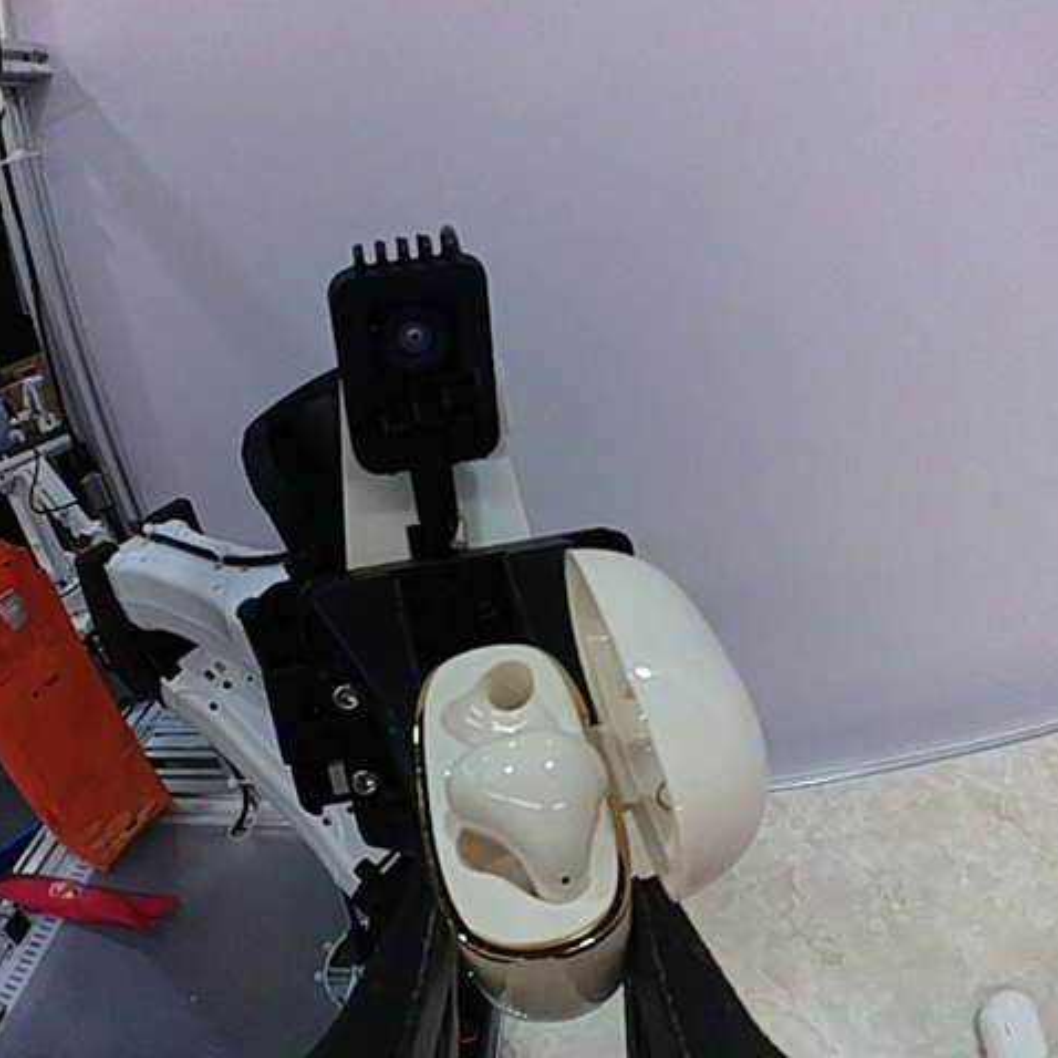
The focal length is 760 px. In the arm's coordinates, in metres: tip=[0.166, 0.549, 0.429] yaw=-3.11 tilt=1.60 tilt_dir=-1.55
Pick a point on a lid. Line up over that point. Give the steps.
Lid: pixel (687, 758)
Spot straight below the gripper: (538, 913)
Error right in the picture ≈ 0.022 m
Error up in the picture ≈ -0.005 m (measured parallel to the ground, though from here the point appears above the landing spot)
Picture right, in the arm's axes = (cos(yaw), sin(yaw)) = (cos(-3.11), sin(-3.11)) = (-1.000, -0.032)
Picture up, in the arm's axes = (-sin(yaw), cos(yaw)) = (0.032, -1.000)
Move = error right * picture right + error up * picture up = 0.022 * (-1.000, -0.032) + (-0.005) * (0.032, -1.000) = (-0.022, 0.004) m
New position = tip + move = (0.166, 0.549) + (-0.022, 0.004) = (0.144, 0.553) m
Distance to move = sqrt((-0.022)^2 + 0.004^2) = 0.022 m
Lined up to begin with (within 0.02 m)? 0.022 >= 0.02, so no
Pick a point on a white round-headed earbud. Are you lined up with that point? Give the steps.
White round-headed earbud: pixel (530, 791)
Spot straight below the gripper: (538, 913)
Error right in the picture ≈ 0.005 m
Error up in the picture ≈ -0.005 m (measured parallel to the ground, though from here the point appears above the landing spot)
Picture right, in the arm's axes = (cos(yaw), sin(yaw)) = (cos(-3.11), sin(-3.11)) = (-1.000, -0.032)
Picture up, in the arm's axes = (-sin(yaw), cos(yaw)) = (0.032, -1.000)
Move = error right * picture right + error up * picture up = 0.005 * (-1.000, -0.032) + (-0.005) * (0.032, -1.000) = (-0.005, 0.005) m
New position = tip + move = (0.166, 0.549) + (-0.005, 0.005) = (0.161, 0.554) m
Distance to move = sqrt((-0.005)^2 + 0.005^2) = 0.007 m
Lined up (within 0.02 m)? 0.007 < 0.02, so yes
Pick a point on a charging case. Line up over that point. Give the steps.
Charging case: pixel (662, 709)
Spot straight below the gripper: (538, 913)
Error right in the picture ≈ 0.020 m
Error up in the picture ≈ -0.001 m
Picture right, in the arm's axes = (cos(yaw), sin(yaw)) = (cos(-3.11), sin(-3.11)) = (-1.000, -0.032)
Picture up, in the arm's axes = (-sin(yaw), cos(yaw)) = (0.032, -1.000)
Move = error right * picture right + error up * picture up = 0.020 * (-1.000, -0.032) + (-0.001) * (0.032, -1.000) = (-0.020, 0.000) m
New position = tip + move = (0.166, 0.549) + (-0.020, 0.000) = (0.146, 0.549) m
Distance to move = sqrt((-0.020)^2 + 0.000^2) = 0.02000 m
Lined up to begin with (within 0.02 m)? 0.02000 >= 0.02, so no
